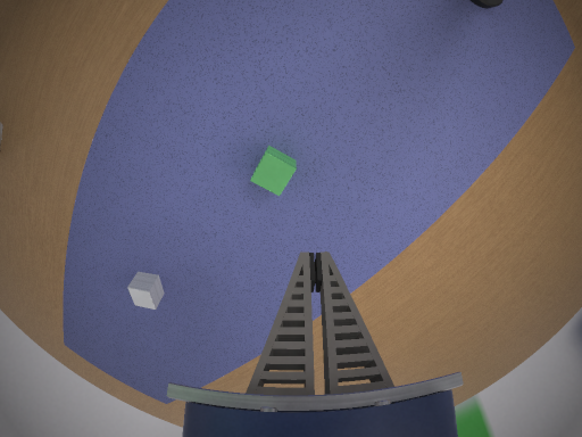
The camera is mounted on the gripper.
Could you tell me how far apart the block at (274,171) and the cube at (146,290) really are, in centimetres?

About 31.3 centimeters

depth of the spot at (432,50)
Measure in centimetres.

About 24.8 centimeters

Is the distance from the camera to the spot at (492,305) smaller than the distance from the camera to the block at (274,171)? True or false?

False

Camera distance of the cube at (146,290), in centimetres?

About 38.5 centimeters

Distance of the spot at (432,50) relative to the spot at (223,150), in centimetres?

About 31.7 centimeters

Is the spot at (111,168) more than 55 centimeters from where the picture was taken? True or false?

False

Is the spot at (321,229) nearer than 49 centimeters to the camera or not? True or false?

True

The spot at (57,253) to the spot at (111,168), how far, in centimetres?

About 159.7 centimeters

